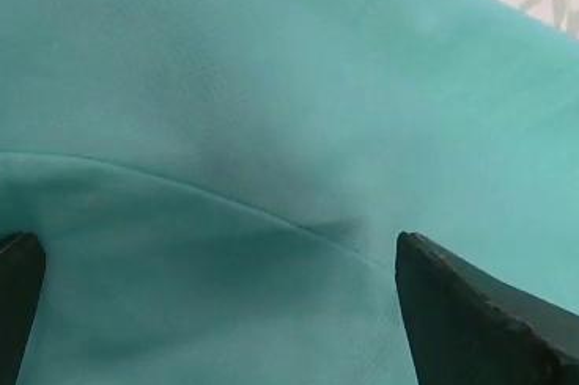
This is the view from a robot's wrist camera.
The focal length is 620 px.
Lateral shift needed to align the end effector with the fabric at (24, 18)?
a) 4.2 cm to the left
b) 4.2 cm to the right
a
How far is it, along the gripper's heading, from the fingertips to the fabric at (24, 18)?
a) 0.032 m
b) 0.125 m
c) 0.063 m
a
